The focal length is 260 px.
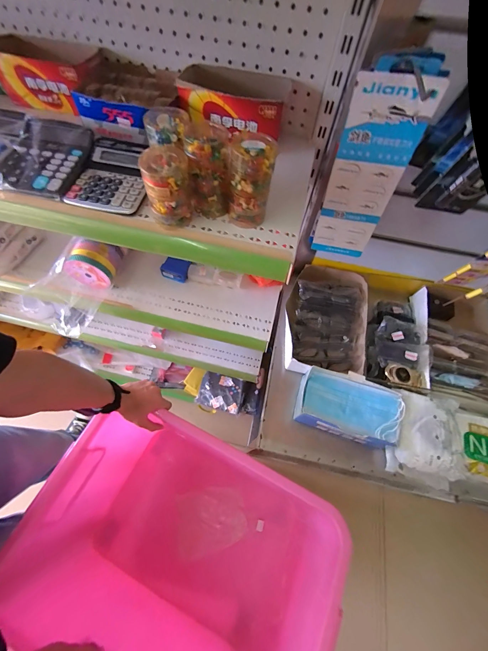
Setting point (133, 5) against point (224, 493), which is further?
point (224, 493)

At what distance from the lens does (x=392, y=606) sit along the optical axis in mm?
1099

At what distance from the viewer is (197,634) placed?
579 mm

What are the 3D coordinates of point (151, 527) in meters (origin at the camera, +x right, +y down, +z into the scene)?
(-0.248, 0.540, 0.701)

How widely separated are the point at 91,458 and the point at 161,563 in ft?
1.137

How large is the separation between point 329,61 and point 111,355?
128.5 cm

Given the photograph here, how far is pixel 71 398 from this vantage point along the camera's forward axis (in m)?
0.368

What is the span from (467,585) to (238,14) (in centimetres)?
187.5

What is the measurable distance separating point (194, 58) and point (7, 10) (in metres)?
0.448

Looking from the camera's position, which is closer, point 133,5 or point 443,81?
point 443,81

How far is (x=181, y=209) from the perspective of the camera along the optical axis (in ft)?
1.231

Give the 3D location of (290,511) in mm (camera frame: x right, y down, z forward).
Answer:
(120, 481, 678)

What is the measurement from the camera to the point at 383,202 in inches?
17.15

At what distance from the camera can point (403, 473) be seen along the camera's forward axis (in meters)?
0.500

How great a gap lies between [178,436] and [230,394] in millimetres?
317

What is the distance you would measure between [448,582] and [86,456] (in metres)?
1.494

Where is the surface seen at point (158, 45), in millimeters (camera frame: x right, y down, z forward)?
(-166, -543, 509)

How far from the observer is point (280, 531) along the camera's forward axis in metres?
0.667

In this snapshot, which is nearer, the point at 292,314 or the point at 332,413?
the point at 332,413

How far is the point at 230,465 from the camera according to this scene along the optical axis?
74.0 centimetres

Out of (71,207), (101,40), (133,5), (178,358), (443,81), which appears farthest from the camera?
(178,358)

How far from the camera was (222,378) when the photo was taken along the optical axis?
3.677ft

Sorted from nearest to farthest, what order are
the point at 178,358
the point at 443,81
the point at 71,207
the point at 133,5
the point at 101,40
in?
1. the point at 443,81
2. the point at 71,207
3. the point at 133,5
4. the point at 101,40
5. the point at 178,358
